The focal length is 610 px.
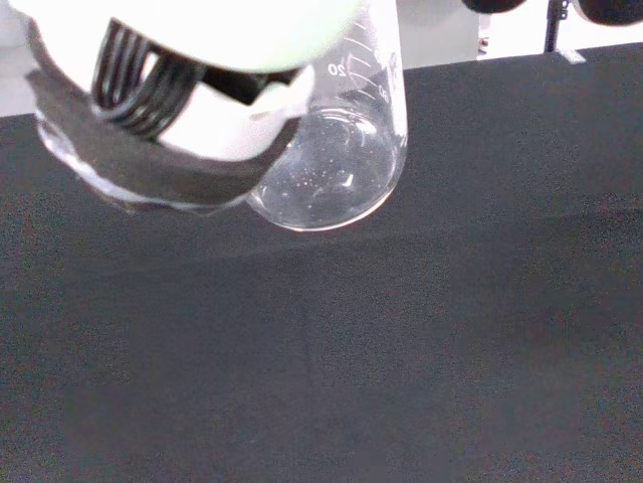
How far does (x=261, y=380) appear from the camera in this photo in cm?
40.4

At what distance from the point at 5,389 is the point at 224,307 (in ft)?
0.505

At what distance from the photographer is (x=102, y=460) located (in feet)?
1.208

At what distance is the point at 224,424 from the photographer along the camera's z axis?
14.97 inches

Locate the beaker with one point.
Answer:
(337,151)

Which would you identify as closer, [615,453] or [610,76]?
[615,453]

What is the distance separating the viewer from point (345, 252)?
0.498m

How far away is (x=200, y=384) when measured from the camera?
405mm

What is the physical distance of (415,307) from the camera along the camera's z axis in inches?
17.53

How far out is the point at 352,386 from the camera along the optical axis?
0.395 metres

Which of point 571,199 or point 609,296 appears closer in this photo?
point 609,296

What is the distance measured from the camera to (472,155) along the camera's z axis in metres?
0.595

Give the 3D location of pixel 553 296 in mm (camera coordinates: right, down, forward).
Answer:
(164, 39, 444)

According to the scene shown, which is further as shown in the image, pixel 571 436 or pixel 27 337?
pixel 27 337

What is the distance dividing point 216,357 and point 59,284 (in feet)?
0.526

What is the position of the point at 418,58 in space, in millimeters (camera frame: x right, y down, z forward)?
(130, -255, 854)

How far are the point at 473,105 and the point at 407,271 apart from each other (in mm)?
280

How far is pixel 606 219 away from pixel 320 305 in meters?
0.248
